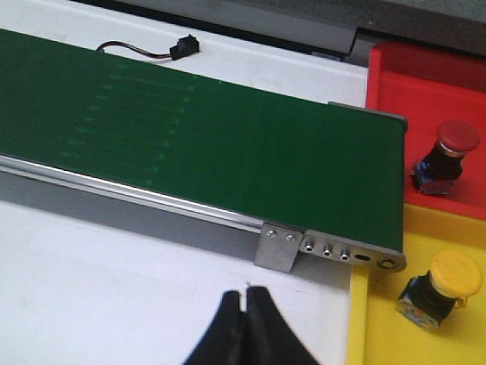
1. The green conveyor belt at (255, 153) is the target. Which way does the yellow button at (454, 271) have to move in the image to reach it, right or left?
Left.
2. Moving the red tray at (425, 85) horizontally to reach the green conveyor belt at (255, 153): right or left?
Left.
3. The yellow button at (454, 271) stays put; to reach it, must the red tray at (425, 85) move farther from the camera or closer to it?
Closer.
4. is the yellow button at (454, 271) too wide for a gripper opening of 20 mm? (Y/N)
Y.
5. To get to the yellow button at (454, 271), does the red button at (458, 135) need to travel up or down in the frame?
Down.
